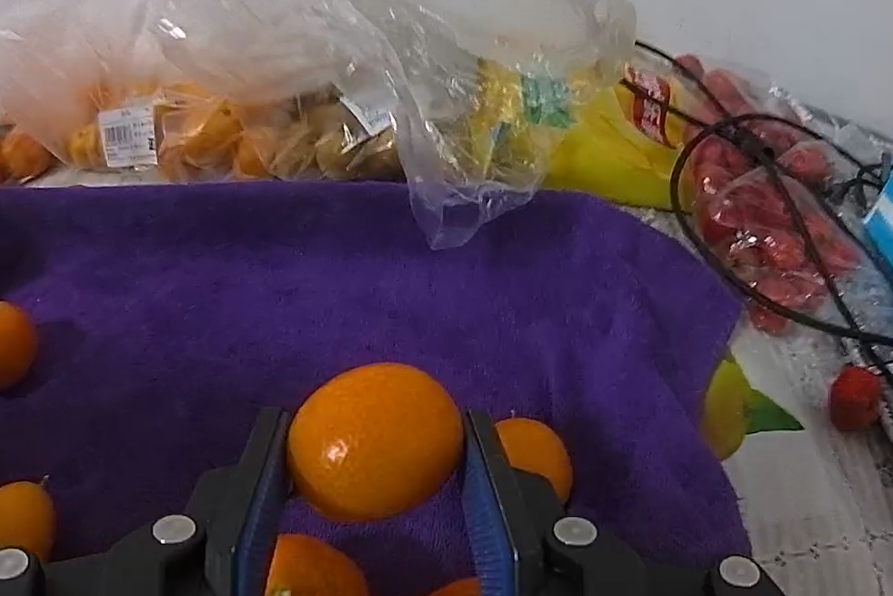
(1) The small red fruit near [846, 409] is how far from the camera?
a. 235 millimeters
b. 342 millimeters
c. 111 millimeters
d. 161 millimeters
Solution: d
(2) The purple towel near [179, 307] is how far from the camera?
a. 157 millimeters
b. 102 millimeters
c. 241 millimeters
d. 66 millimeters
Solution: c
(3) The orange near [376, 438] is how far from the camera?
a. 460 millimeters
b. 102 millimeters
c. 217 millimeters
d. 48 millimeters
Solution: b
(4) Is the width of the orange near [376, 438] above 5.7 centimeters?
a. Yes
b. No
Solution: b
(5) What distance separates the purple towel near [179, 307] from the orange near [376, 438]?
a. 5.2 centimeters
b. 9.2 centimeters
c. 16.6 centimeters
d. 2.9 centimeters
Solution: c
